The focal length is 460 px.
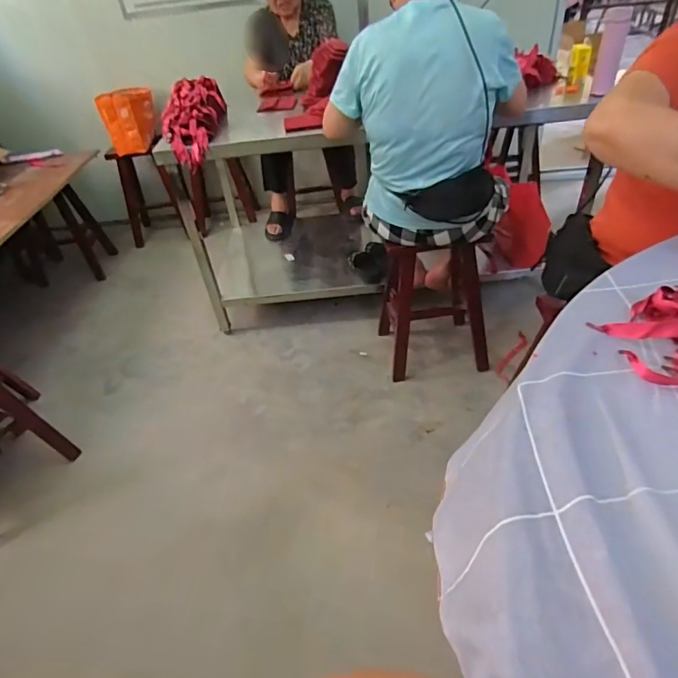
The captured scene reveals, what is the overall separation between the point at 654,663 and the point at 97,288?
8.871 ft

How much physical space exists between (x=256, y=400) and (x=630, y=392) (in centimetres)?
140.9

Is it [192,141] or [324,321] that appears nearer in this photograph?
[192,141]

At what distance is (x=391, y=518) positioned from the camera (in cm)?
136.4

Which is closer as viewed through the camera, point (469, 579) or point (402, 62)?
point (469, 579)

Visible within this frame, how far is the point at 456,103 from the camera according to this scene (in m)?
1.15

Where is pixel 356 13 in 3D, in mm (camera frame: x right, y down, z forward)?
(91, -1678, 2395)

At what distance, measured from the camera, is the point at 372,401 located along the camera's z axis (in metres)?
1.67

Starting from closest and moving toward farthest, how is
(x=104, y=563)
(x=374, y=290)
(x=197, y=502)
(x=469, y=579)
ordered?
1. (x=469, y=579)
2. (x=104, y=563)
3. (x=197, y=502)
4. (x=374, y=290)

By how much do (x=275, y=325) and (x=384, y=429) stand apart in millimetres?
795

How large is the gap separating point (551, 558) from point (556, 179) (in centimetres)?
259.4

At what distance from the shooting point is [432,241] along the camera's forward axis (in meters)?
1.43

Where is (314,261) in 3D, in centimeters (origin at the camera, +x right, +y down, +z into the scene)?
(-13.6, -43.1, 257.9)

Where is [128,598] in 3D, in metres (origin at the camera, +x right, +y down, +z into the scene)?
(-0.560, 0.690, 1.234)

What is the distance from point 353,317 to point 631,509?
1.73 metres

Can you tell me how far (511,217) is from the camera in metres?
1.89

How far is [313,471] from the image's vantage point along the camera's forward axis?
60.29 inches

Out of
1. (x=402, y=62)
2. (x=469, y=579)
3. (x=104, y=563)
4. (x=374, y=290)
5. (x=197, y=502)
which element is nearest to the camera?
(x=469, y=579)

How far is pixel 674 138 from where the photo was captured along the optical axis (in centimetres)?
61.8

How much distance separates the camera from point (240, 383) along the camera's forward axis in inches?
71.39

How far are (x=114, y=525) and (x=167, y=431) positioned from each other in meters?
0.38

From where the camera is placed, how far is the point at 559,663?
32.4 centimetres

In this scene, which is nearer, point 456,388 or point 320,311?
point 456,388
